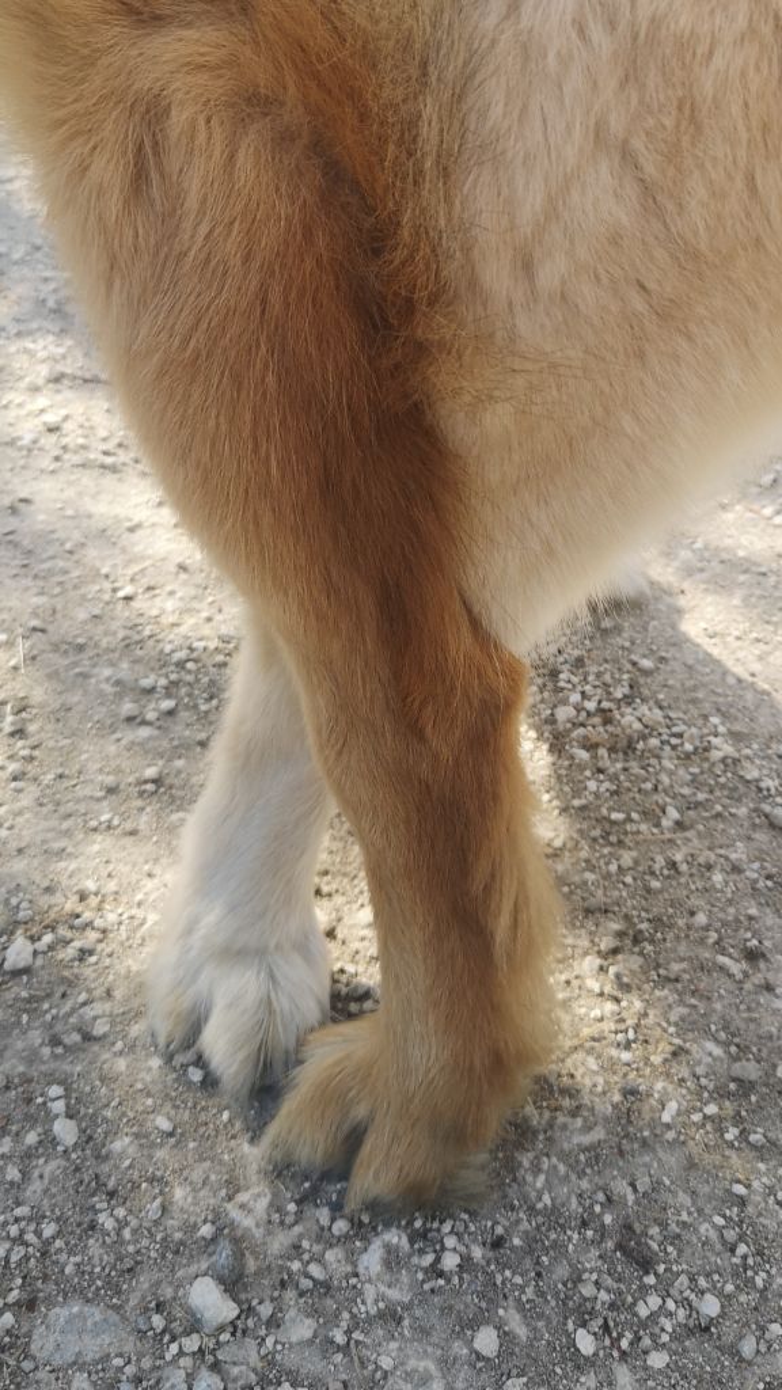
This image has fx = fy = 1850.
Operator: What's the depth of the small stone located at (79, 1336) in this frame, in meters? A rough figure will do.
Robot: Estimated at 0.64 m.
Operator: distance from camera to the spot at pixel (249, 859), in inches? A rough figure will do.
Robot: About 29 in.
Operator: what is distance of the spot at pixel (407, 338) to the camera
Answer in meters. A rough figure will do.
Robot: 0.56 m from the camera.
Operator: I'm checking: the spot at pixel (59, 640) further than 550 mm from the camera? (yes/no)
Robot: yes
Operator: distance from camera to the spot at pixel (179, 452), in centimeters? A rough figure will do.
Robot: Roughly 58 cm from the viewpoint.
